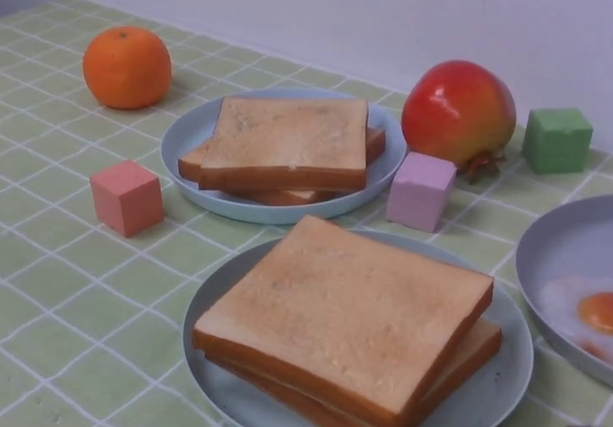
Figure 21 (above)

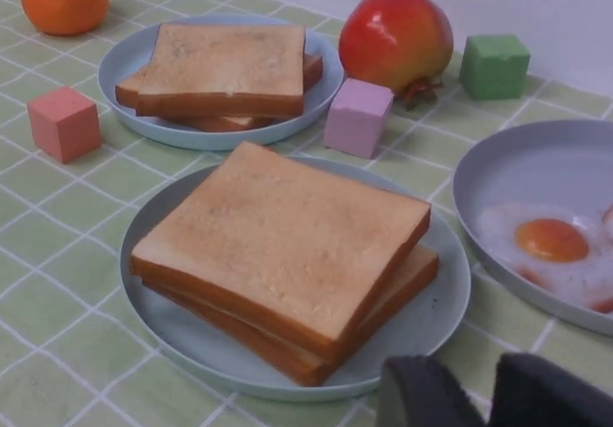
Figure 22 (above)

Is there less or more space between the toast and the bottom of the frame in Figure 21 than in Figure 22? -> Less.
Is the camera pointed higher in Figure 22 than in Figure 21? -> No.
